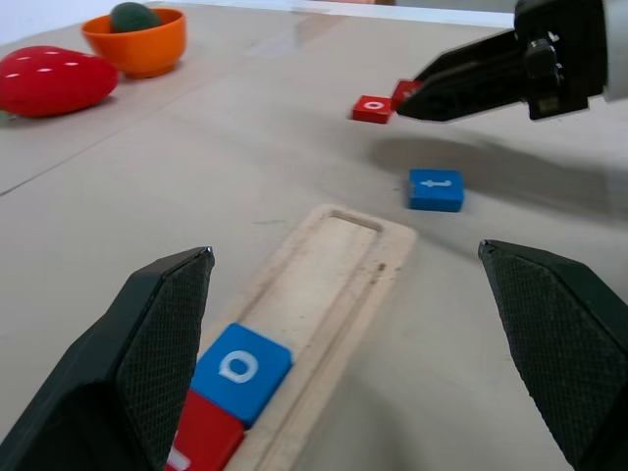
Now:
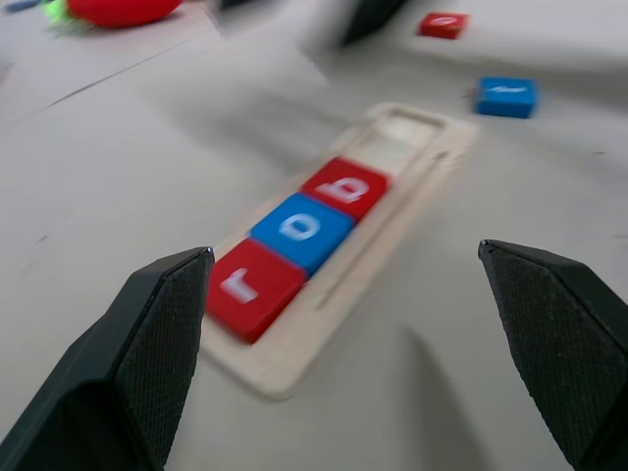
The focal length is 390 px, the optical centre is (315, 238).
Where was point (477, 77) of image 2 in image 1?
[407, 169]
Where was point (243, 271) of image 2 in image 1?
hidden
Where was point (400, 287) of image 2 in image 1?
[346, 432]
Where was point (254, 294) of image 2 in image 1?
[189, 462]
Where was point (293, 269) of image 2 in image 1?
[233, 425]
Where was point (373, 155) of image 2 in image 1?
[312, 266]
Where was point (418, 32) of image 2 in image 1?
[350, 116]
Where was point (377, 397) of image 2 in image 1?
out of view
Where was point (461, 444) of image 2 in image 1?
out of view
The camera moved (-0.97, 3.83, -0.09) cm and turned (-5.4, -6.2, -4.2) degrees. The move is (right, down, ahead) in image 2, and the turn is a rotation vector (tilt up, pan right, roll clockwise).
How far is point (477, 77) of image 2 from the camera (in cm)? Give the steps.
Match in image 1: (407, 169)
Lens distortion: small
Corrected for the turn = (407, 169) rotated by (5.4, 6.2, 4.2) degrees = (462, 136)
Disparity in y = 136 − 77 = 59 px
Pixels from centre = 136 − 238 = -102 px
Depth = (focal length × move down − pixels from centre × move ahead) ÷ disparity = (390 × 3.83 − (-102) × (-0.09)) ÷ 59 = (1493.7 − 9.18) ÷ 59 = 1484.52 ÷ 59 = 25.2 cm
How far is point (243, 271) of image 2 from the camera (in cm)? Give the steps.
Match in image 1: hidden, so can't triangulate
Depth ≈ 14.2 cm
